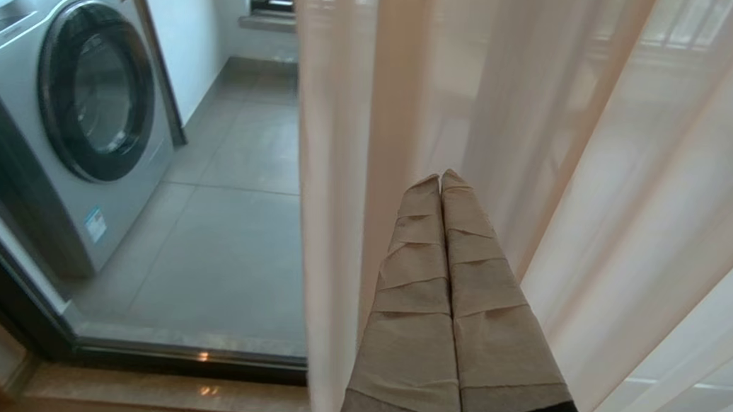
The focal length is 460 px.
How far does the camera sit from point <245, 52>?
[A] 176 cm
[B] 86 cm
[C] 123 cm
[A] 176 cm
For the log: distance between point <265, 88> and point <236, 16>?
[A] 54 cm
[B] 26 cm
[B] 26 cm
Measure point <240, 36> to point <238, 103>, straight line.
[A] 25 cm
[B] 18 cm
[A] 25 cm
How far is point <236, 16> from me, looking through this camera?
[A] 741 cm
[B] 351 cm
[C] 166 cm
[C] 166 cm
